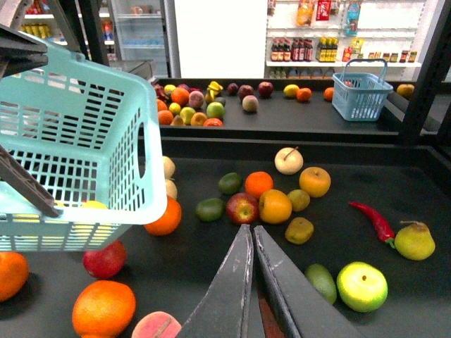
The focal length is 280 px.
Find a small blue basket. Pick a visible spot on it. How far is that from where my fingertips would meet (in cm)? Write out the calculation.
Where the fingertips would meet: at (247, 235), depth ≈ 10.0 cm
Small blue basket: at (361, 96), depth ≈ 120.5 cm
Ahead = object depth - fingertip depth = 120.5 - 10.0 = 110.5 cm
Right of the fingertips ≈ 58.1 cm
Down from the fingertips ≈ -35.0 cm
Straight-line distance = √(ahead² + right² + down²) = √(110.5² + 58.1² + (-35.0)²) = 129.7 cm
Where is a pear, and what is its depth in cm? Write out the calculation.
Position in the image: (414, 240)
Edge pixels: (402, 256), (426, 225)
Apparent span = √((426 - 402)² + (256 - 225)²) = 39 px
Physical span ≈ 8.2 cm
Distance from the camera = focal length × physical span / apparent span = 280 × 8.2 / 39 = 58.9 cm
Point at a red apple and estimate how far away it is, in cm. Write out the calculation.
Position in the image: (242, 208)
Edge pixels: (225, 209), (258, 209)
Apparent span = 258 - 225 = 33 px
Physical span ≈ 8.1 cm
Distance from the camera = focal length × physical span / apparent span = 280 × 8.1 / 33 = 68.7 cm
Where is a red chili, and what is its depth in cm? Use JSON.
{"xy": [379, 224], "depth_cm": 67.0}
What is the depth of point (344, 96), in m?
1.25
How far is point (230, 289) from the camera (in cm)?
6.7
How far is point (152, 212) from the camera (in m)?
0.35
